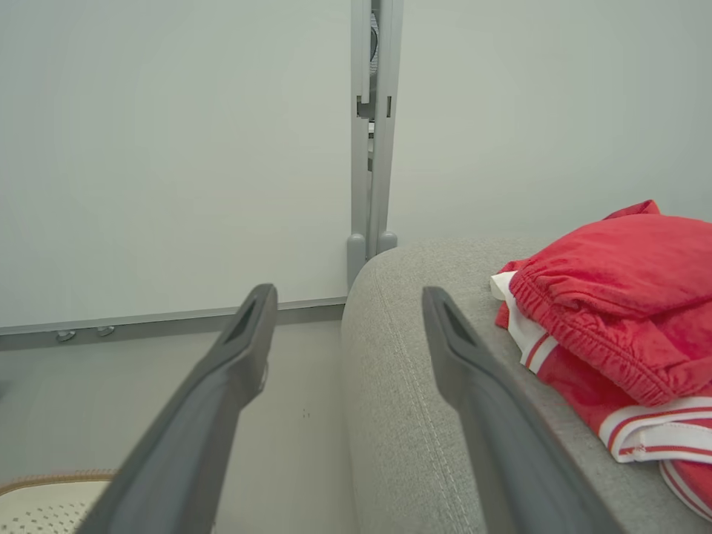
**Question:** Identify whichever of the point at (54, 291) and the point at (645, 322) lies farther from the camera.
**Answer:** the point at (54, 291)

**Question:** What is the distance between the point at (430, 507) and the point at (367, 63), measured point to point?
**Answer:** roughly 24 in

**Question:** How far is the point at (367, 63) from where the picture was taken?
**Answer:** roughly 24 in

**Question:** Depth of the point at (704, 140) from the viewer?
**Answer:** roughly 31 in

**Question:** Where along the depth axis is the point at (430, 507), counting from the camera?
**Answer:** roughly 9 in

**Question:** how much further is the point at (349, 282) than the point at (118, 34) from the cam
**Answer:** roughly 11 in

